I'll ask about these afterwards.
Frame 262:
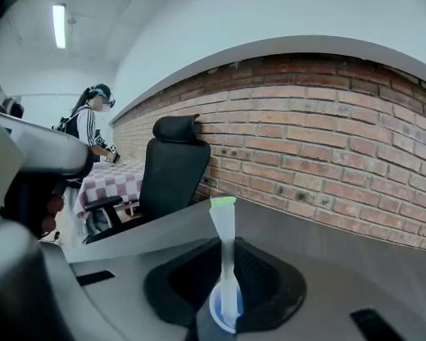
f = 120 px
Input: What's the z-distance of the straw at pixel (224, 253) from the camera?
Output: Depth: 9.9 centimeters.
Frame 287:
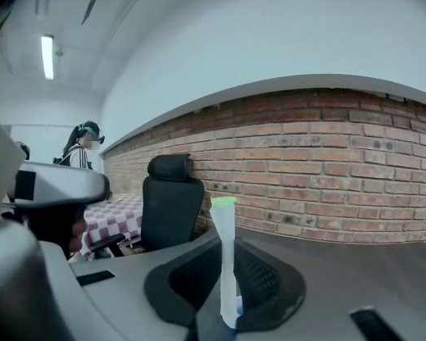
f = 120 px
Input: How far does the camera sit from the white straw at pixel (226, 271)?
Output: I'd estimate 9.7 centimeters.
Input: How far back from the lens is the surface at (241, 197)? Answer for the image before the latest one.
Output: 55.9 centimeters from the camera.
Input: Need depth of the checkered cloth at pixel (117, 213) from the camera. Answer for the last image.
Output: Depth: 73.9 centimeters.
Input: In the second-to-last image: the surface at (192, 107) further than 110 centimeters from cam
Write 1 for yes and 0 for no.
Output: 0
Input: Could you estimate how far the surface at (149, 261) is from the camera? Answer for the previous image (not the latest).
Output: Roughly 21.0 centimeters from the viewpoint.
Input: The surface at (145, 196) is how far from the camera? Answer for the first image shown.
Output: Close to 75.0 centimeters.
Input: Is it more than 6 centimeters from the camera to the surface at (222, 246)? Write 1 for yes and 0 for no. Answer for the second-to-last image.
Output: 1
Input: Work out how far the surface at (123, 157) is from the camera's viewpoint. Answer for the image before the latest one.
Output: Looks like 194.3 centimeters.
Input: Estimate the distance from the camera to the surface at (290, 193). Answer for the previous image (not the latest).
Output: About 41.5 centimeters.
